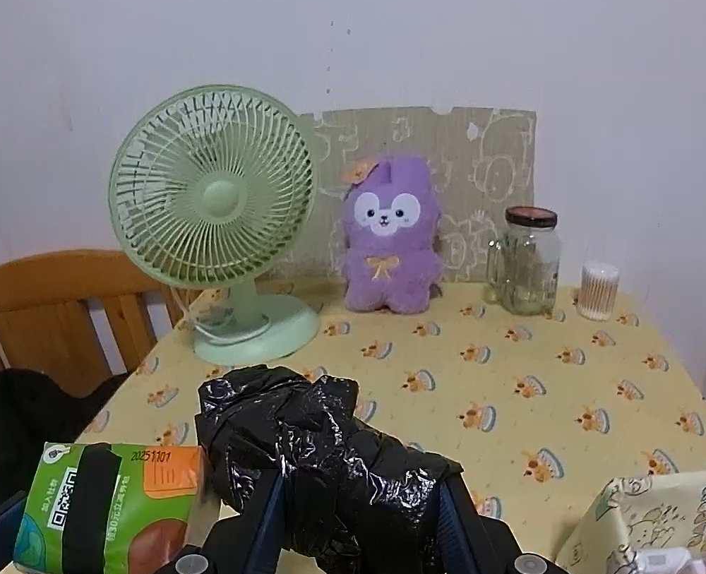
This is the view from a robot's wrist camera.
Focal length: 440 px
(1) Let me check the distance from point x=335, y=6 to the black bag at pixel x=336, y=482. I need it in mm. A rough figure will do. Leave out the unit.
Solution: 647
(2) At what distance from the camera does point x=358, y=353 appear? I need it in mm. A rough figure will do. Leave out the unit.
Solution: 506
(3) Determine whether the black bag at pixel x=336, y=482 or point x=478, y=291 is closer to the camera.
Solution: black bag at pixel x=336, y=482
(4) Relative to the camera, is point x=129, y=471 nearer than point x=410, y=219?
Solution: yes
(5) Does point x=541, y=121 fall at a range of less than 1000 millimeters from the camera?
Solution: yes
(6) What's the camera depth reading for point x=372, y=437? I need it in mm. A rough figure will do. Leave out the unit.
Solution: 111
(7) Guess how far point x=335, y=6 is from the lens. I need it in mm. A rough figure will do. Leave out the unit.
Solution: 547
(8) Estimate the distance that separates point x=478, y=291 and point x=541, y=121. I need it in mm. A rough figure will do. Leave out the unit.
Solution: 282
